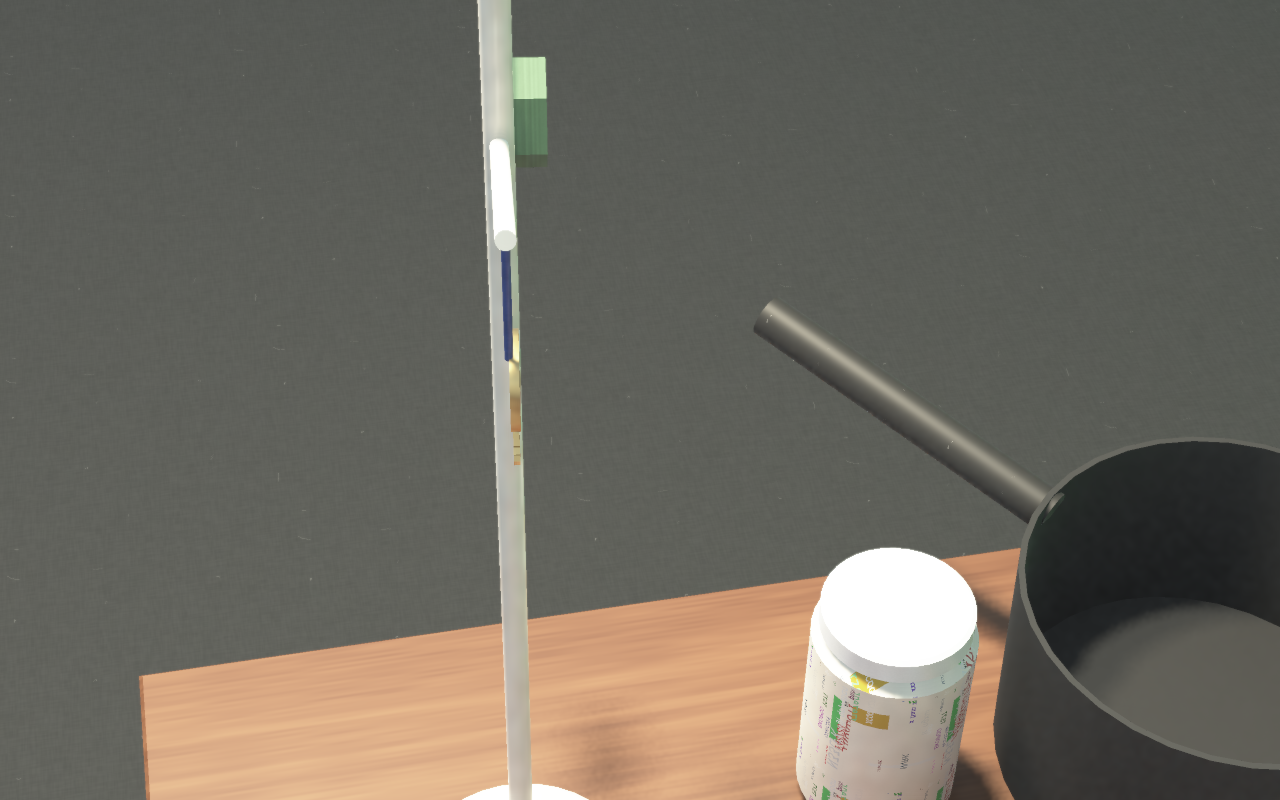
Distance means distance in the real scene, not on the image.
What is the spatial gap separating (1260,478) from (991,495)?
0.138m

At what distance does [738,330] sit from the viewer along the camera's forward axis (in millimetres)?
2383

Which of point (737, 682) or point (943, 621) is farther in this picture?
point (737, 682)

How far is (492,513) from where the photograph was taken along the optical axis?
2.185 m

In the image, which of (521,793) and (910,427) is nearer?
(521,793)

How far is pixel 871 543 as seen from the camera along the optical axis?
2.165 m

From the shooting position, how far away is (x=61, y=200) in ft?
8.268

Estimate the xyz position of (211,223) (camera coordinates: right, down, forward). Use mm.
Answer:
(-475, -196, 2496)

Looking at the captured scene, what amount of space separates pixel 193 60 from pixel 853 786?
1.895 metres

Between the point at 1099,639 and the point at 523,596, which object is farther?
the point at 1099,639

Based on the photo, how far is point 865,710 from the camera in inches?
39.08

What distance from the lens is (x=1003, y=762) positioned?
1.083 m

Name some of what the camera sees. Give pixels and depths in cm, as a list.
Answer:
- key (515, 396): 66.7 cm

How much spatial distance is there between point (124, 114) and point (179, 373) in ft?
1.508

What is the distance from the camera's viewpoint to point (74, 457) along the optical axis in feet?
7.318

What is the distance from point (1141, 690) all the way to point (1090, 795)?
0.407 feet

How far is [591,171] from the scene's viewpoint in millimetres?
2574

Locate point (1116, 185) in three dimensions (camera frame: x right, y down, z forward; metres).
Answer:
(0.545, -0.245, 2.572)
